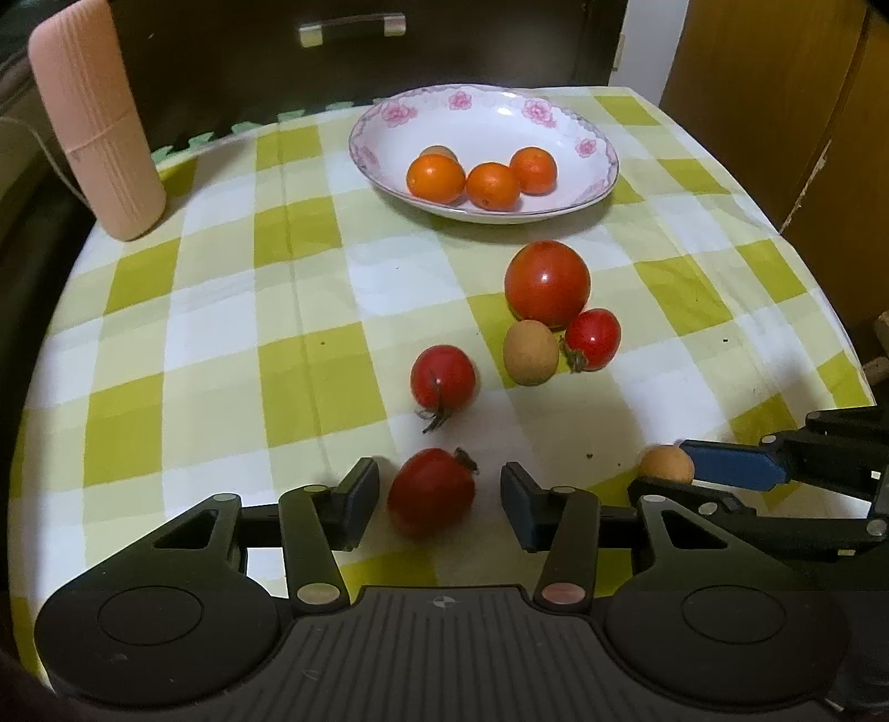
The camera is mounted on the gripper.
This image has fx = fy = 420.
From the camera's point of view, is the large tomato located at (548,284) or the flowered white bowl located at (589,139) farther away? the flowered white bowl
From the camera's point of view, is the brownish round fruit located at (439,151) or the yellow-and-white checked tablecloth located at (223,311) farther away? the brownish round fruit
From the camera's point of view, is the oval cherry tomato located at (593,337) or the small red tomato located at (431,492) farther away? the oval cherry tomato
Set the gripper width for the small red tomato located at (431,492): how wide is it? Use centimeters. approx. 3.1 centimeters
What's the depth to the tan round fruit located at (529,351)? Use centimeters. approx. 18.2 centimeters
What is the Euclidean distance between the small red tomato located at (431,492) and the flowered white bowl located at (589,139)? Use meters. approx. 0.277 meters
